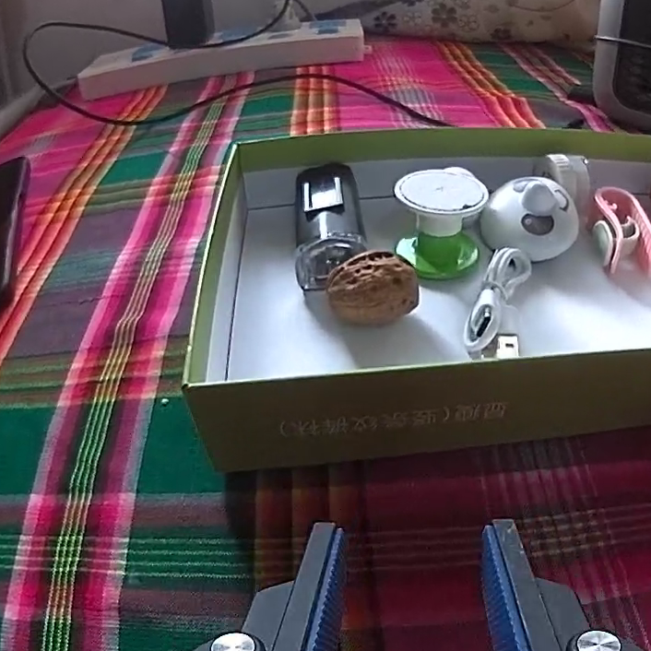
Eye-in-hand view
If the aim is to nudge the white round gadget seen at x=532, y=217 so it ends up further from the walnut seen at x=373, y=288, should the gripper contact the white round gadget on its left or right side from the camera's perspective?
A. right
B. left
B. left

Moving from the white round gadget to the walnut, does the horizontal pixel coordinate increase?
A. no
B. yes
A. no

